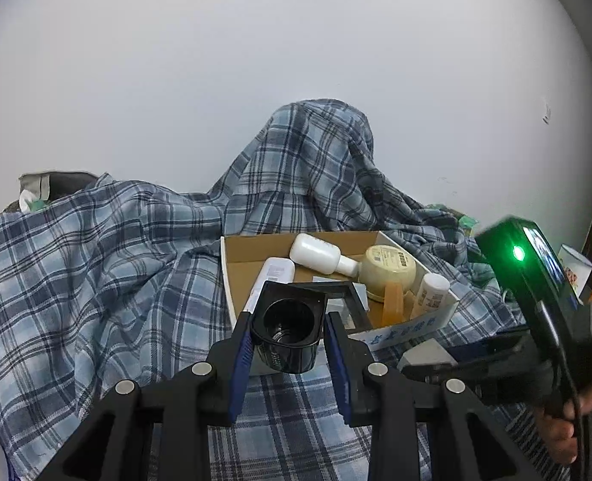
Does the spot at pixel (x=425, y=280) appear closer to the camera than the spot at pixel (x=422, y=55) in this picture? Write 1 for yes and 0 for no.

1

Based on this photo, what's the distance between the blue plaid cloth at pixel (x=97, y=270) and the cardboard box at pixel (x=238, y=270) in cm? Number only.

17.6

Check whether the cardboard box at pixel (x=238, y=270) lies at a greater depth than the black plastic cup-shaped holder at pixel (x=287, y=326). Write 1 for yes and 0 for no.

1

